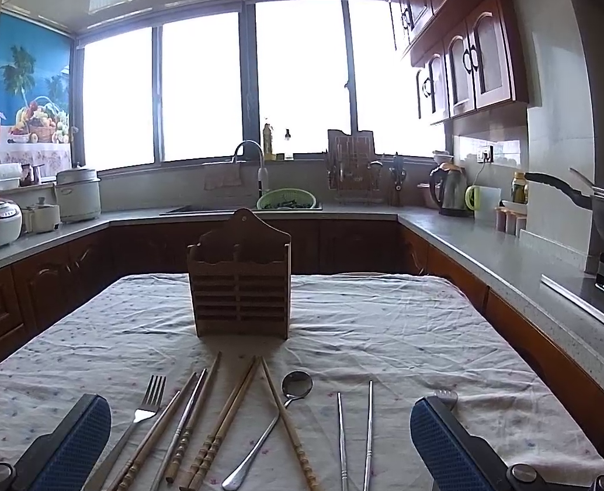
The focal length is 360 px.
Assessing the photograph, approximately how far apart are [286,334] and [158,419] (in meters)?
0.247

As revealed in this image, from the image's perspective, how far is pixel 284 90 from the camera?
225.9 cm

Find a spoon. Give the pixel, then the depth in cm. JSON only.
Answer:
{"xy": [268, 432], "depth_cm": 31.6}

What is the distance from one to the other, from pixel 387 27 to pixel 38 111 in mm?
2421

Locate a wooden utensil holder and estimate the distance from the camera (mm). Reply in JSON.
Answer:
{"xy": [240, 282], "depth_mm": 509}

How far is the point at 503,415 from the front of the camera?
32.2 cm

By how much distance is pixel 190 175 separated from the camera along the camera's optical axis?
7.180 feet

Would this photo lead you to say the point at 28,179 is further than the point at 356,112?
No

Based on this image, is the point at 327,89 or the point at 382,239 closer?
the point at 382,239

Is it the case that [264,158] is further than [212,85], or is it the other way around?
[212,85]

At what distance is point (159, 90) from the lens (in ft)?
7.435

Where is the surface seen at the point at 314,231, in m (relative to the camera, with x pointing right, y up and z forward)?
(0.058, 0.066, 1.652)

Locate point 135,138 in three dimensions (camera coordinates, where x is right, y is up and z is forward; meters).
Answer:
(-1.178, 0.815, 2.341)

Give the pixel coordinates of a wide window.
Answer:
[251, 84]

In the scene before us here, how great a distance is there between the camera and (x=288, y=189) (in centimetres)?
200.1

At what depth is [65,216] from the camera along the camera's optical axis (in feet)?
5.511

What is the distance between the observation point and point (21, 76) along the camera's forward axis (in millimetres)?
1594

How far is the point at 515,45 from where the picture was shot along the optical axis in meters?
0.899

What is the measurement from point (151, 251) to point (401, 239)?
120.0 cm

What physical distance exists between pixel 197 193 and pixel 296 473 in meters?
2.108

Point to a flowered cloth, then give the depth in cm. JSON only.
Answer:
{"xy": [397, 324], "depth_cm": 56.9}
